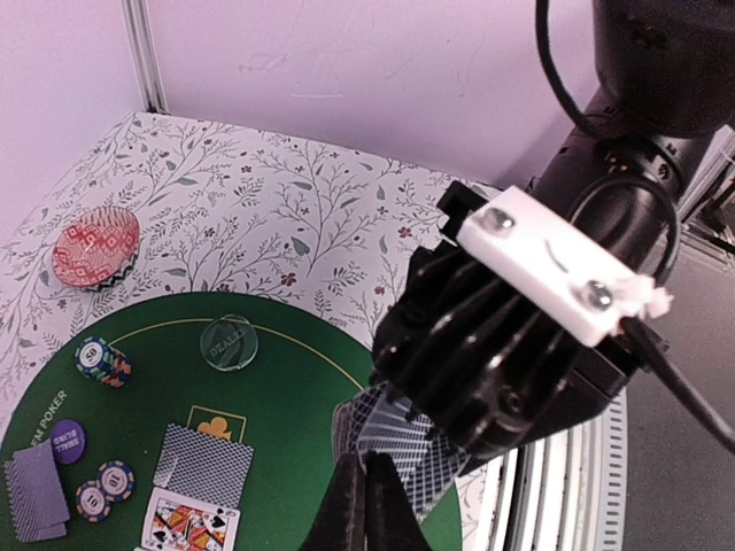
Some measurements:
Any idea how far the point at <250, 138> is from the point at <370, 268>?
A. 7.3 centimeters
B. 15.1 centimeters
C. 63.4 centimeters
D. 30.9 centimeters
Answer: D
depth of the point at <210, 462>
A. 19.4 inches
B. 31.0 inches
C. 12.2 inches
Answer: C
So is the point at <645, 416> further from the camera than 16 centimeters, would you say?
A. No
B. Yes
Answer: B
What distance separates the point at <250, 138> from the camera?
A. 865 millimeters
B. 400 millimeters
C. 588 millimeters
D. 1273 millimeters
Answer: C
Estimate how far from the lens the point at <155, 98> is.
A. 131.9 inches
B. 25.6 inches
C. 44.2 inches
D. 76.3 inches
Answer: B
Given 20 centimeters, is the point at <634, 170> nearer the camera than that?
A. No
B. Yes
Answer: B
